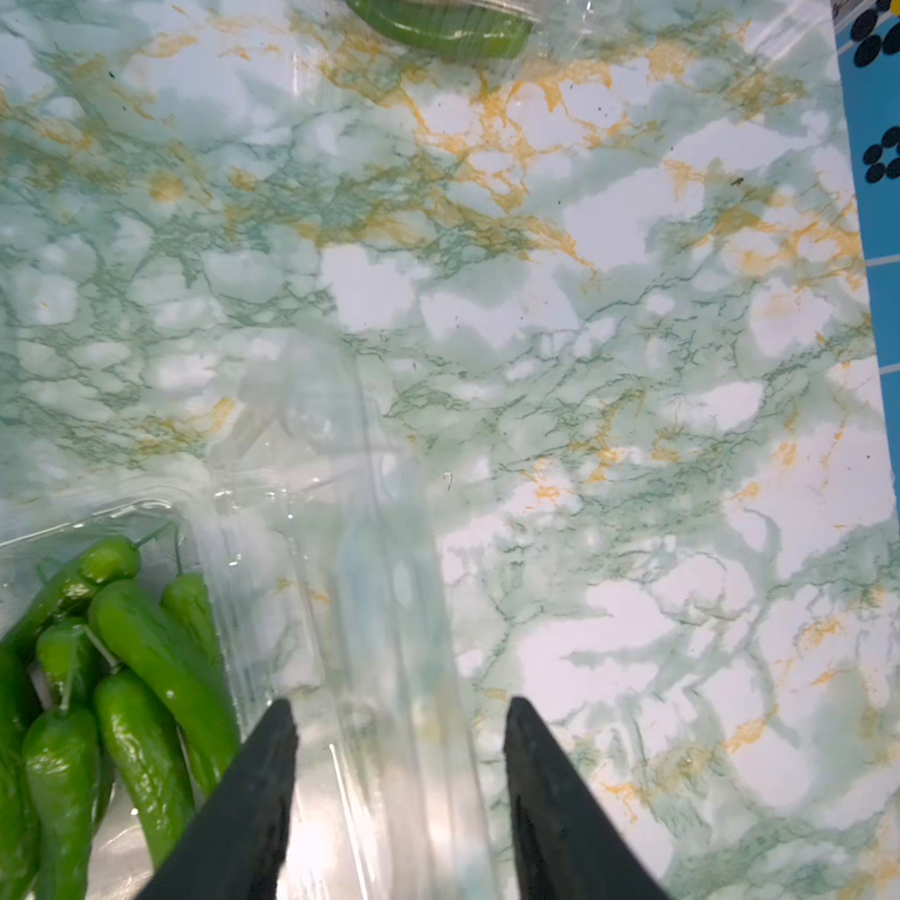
### Relative to the gripper, how far over to the left or right is the peppers at pixel x=75, y=700 in millimeters?
112 mm to the left

### How far forward is the peppers at pixel x=75, y=700, measured from the fingertips along where the gripper points in millimeters?
about 61 mm

